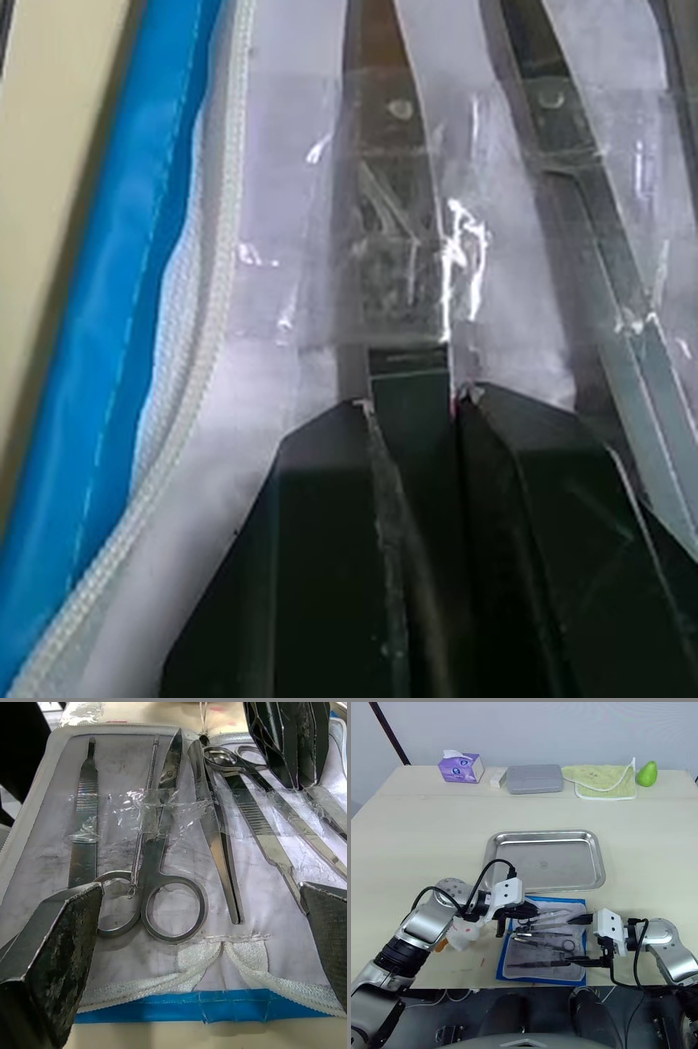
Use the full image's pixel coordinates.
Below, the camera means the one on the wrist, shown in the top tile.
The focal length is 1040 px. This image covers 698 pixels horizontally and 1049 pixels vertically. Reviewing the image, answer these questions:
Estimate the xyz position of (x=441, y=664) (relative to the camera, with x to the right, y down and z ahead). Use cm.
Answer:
(0.7, 2.5, 8.4)

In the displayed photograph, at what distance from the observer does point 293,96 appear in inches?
4.60

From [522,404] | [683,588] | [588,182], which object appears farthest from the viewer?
[588,182]

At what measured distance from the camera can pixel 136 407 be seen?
0.325 ft

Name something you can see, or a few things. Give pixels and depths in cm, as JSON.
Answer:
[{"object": "bent instrument", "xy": [388, 170], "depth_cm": 11.3}]

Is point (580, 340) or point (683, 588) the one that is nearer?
point (683, 588)

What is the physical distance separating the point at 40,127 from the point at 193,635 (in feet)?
0.257

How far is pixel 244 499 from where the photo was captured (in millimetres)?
97

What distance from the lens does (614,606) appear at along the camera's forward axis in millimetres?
65

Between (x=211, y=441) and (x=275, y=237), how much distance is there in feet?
0.076

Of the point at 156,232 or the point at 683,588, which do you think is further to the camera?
the point at 156,232

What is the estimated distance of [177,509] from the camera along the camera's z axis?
0.096 metres

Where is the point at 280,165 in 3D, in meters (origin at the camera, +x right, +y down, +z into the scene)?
(-0.007, -0.020, 0.113)

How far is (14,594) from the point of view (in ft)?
0.278

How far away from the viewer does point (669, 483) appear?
0.325 ft

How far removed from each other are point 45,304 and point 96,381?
1.8 centimetres

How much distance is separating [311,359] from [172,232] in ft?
0.065

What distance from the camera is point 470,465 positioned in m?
0.092
